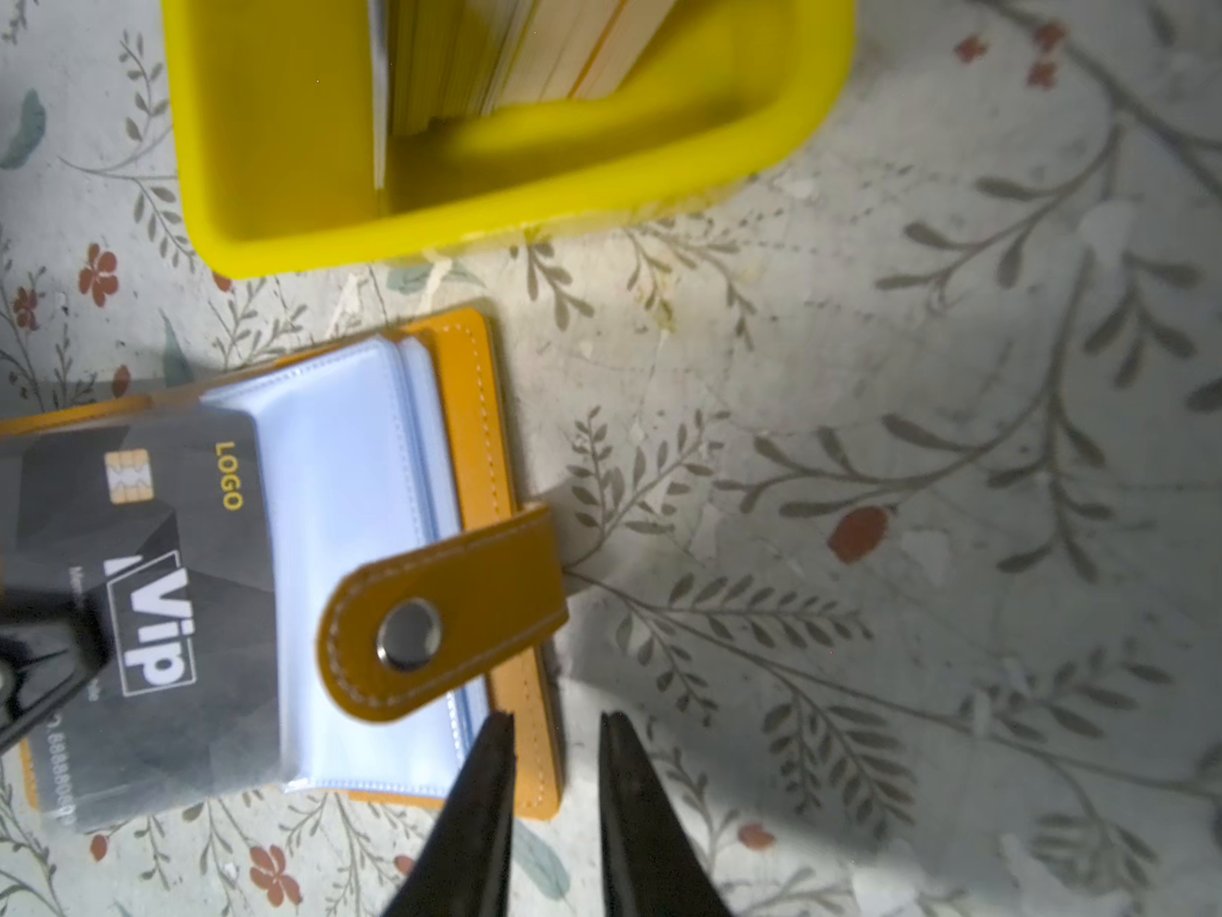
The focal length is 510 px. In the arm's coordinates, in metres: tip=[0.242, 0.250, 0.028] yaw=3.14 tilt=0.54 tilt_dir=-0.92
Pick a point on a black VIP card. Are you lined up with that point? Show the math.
Black VIP card: at (167, 603)
Where the gripper would land: (581, 693)
Offset right in the picture ~ -0.095 m
Offset up in the picture ~ 0.015 m
Picture right, in the arm's axes = (cos(yaw), sin(yaw)) = (cos(3.14), sin(3.14)) = (-1.000, 0.002)
Picture up, in the arm's axes = (-sin(yaw), cos(yaw)) = (-0.002, -1.000)
Move = offset right * picture right + offset up * picture up = -0.095 * (-1.000, 0.002) + 0.015 * (-0.002, -1.000) = (0.095, -0.015) m
Goal = tip + move = (0.242, 0.250) + (0.095, -0.015) = (0.337, 0.235) m
Length of the move = sqrt(0.095**2 + (-0.015)**2) = 0.096 m
Lined up (within 0.02 m)? 0.096 >= 0.02, so no
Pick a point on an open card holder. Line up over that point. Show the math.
Open card holder: at (470, 413)
Where the gripper would land: (581, 693)
Offset right in the picture ~ -0.022 m
Offset up in the picture ~ 0.057 m
Picture right, in the arm's axes = (cos(yaw), sin(yaw)) = (cos(3.14), sin(3.14)) = (-1.000, 0.002)
Picture up, in the arm's axes = (-sin(yaw), cos(yaw)) = (-0.002, -1.000)
Move = offset right * picture right + offset up * picture up = -0.022 * (-1.000, 0.002) + 0.057 * (-0.002, -1.000) = (0.022, -0.057) m
Goal = tip + move = (0.242, 0.250) + (0.022, -0.057) = (0.264, 0.193) m
Length of the move = sqrt(0.022**2 + (-0.057)**2) = 0.061 m
Lined up before the move (within 0.02 m)? 0.061 >= 0.02, so no
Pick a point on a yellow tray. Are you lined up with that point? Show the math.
Yellow tray: at (295, 159)
Where the gripper would land: (581, 693)
Offset right in the picture ~ -0.045 m
Offset up in the picture ~ 0.100 m
Picture right, in the arm's axes = (cos(yaw), sin(yaw)) = (cos(3.14), sin(3.14)) = (-1.000, 0.002)
Picture up, in the arm's axes = (-sin(yaw), cos(yaw)) = (-0.002, -1.000)
Move = offset right * picture right + offset up * picture up = -0.045 * (-1.000, 0.002) + 0.100 * (-0.002, -1.000) = (0.045, -0.100) m
Goal = tip + move = (0.242, 0.250) + (0.045, -0.100) = (0.287, 0.150) m
Length of the move = sqrt(0.045**2 + (-0.100)**2) = 0.110 m
Lined up (within 0.02 m)? 0.110 >= 0.02, so no
